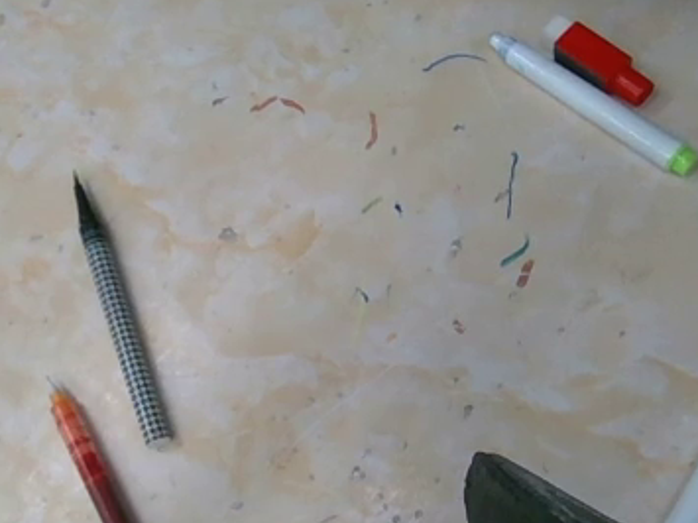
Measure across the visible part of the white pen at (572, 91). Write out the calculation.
Actual size ~ 8.2 cm
Edges: (490, 39), (693, 169)
Size in the image = sqrt((693 - 490)**2 + (169 - 39)**2) = 241 px
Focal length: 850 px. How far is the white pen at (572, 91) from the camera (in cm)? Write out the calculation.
Depth = focal length * actual size / size in the image = 850 * 8.2 / 241 = 28.9 cm
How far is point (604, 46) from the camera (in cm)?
27.7
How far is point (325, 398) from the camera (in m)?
0.29
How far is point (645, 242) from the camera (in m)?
0.27
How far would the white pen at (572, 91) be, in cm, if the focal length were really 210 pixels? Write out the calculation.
Depth = focal length * actual size / size in the image = 210 * 8.2 / 241 = 7.1 cm
